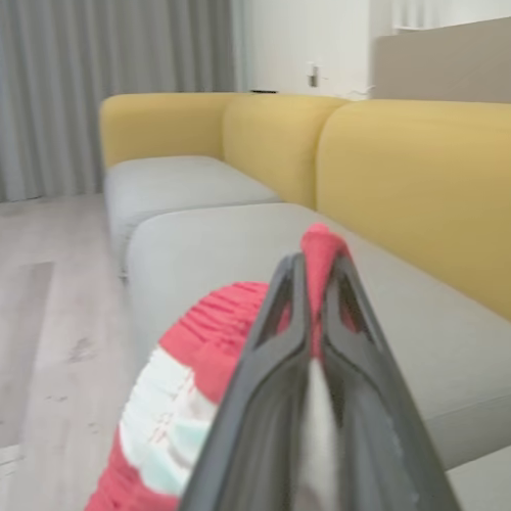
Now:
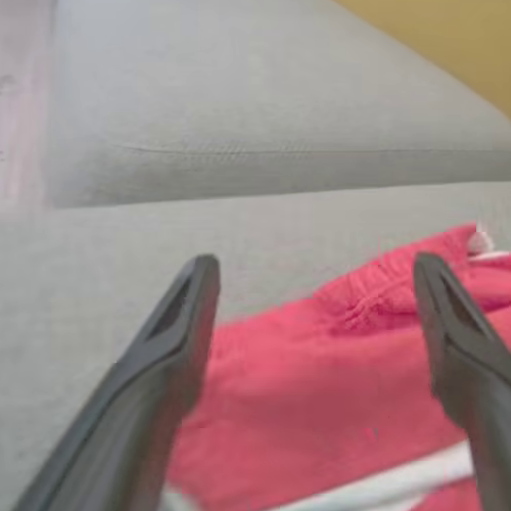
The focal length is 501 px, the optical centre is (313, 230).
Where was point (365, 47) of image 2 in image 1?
[402, 297]
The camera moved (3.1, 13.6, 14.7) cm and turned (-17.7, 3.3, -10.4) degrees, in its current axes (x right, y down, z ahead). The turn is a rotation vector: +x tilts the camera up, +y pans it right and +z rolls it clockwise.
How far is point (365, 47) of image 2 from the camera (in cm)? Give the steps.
In image 1: (402, 297)
Lens distortion: small
With the camera's turn undone = (402, 297) rotated by (17.7, -3.3, 10.4) degrees = (373, 154)
Parallax in y = 154 - 47 = 107 px
Pixels from centre = 154 - 230 = -76 px
Depth = (focal length · move down - pixels from centre · move ahead) / parallax = (501 · 13.6 - (-76) · 14.7) / 107 = (6813.6 - (-1117.2)) / 107 = 7930.8 / 107 = 74.1 cm
